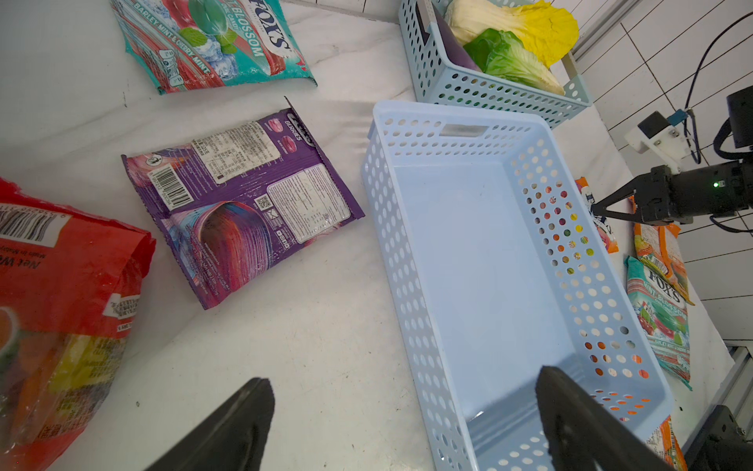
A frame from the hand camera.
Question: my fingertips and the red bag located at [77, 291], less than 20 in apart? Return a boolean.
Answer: True

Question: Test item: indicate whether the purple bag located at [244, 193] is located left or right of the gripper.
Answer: It's left for the purple bag located at [244, 193].

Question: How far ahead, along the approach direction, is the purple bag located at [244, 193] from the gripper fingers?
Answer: 15.5 cm more.

